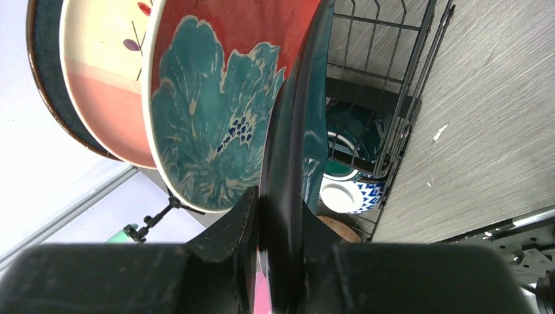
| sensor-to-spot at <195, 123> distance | 7 inches |
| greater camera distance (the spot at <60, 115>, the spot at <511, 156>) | the spot at <511, 156> |
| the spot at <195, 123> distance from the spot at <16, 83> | 21 inches |
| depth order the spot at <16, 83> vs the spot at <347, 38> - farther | the spot at <16, 83> |
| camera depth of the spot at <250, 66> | 9 inches |
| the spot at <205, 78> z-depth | 7 inches |
